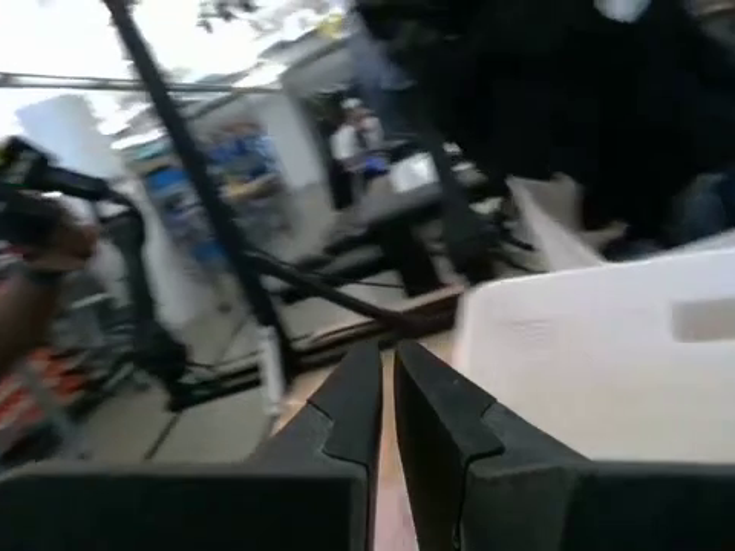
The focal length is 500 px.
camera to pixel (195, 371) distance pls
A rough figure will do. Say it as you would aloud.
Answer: nine hundred eighty-two millimetres
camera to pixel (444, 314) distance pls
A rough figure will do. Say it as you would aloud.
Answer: eight hundred thirty-eight millimetres
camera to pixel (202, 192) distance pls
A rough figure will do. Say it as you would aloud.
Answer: eight hundred millimetres
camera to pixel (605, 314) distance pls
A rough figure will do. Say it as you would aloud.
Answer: three hundred eleven millimetres
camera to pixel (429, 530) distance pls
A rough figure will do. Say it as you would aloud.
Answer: seventy-six millimetres
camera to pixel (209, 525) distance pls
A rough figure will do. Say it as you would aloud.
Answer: thirty-four millimetres
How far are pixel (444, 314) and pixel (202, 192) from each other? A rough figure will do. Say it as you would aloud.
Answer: four hundred fifty-one millimetres
